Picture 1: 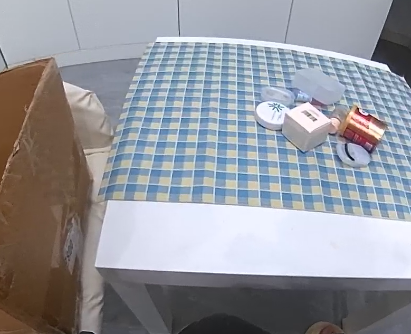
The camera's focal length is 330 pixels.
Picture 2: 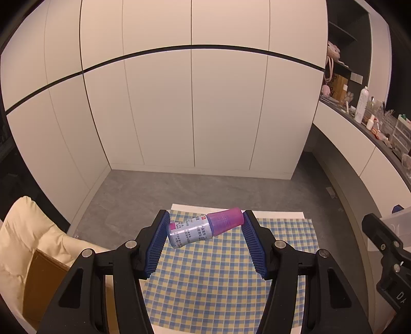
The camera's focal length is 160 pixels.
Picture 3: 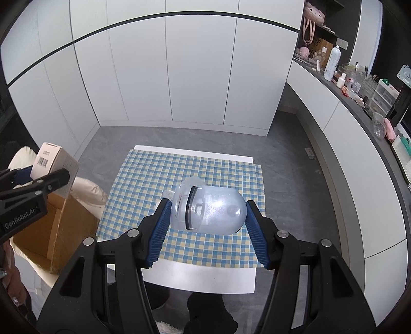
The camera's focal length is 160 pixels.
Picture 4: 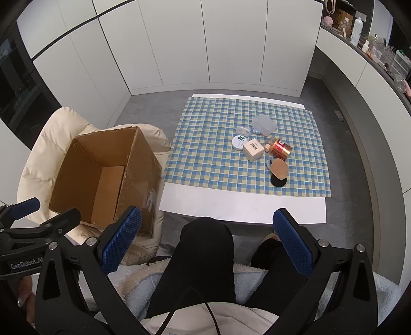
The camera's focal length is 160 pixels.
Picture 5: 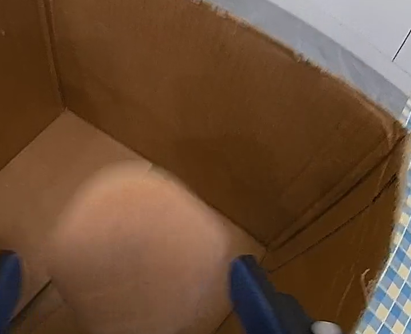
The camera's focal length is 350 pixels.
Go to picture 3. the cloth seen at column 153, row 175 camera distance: 0.599 meters
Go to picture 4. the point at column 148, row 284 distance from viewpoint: 0.286 meters
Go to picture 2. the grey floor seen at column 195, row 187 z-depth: 1.277 meters
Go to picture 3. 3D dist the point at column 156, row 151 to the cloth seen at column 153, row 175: 0.127 meters
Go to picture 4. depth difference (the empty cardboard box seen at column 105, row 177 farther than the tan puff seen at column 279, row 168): 0.110 meters
